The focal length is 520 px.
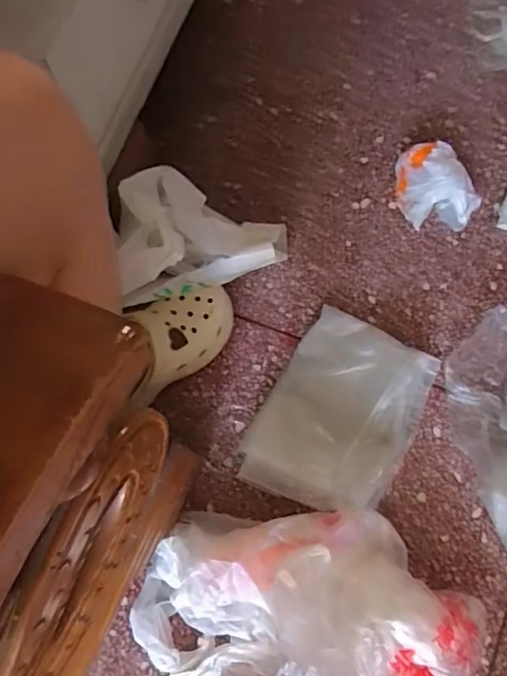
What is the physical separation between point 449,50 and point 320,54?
0.226m

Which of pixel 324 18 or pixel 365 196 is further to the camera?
pixel 324 18

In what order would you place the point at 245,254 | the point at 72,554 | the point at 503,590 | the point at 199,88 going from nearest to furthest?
the point at 72,554
the point at 245,254
the point at 503,590
the point at 199,88

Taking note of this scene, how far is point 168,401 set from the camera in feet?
2.551

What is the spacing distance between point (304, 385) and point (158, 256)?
0.307 metres

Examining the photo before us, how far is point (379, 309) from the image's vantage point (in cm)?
80.4

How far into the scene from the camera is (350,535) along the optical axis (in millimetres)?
612

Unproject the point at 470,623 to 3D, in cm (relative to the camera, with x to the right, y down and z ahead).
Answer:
(26.8, 35.2, 59.2)

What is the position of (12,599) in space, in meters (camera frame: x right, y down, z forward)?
(-0.162, 0.177, 0.340)

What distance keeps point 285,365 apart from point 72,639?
1.476 ft

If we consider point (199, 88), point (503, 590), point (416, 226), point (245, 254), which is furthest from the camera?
point (199, 88)

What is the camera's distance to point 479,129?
2.934 ft

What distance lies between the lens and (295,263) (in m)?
0.830

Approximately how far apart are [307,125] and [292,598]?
2.429 ft

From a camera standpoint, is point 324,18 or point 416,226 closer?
point 416,226

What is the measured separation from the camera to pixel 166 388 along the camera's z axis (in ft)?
2.568

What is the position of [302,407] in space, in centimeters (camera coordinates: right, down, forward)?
(7.0, 9.9, 71.8)

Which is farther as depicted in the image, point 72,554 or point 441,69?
point 441,69

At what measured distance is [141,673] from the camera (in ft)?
2.167

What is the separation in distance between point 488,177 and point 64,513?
0.816 meters

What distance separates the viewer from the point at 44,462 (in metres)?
0.225

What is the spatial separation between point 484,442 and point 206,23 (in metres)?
0.848

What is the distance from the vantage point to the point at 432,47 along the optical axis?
3.130 feet
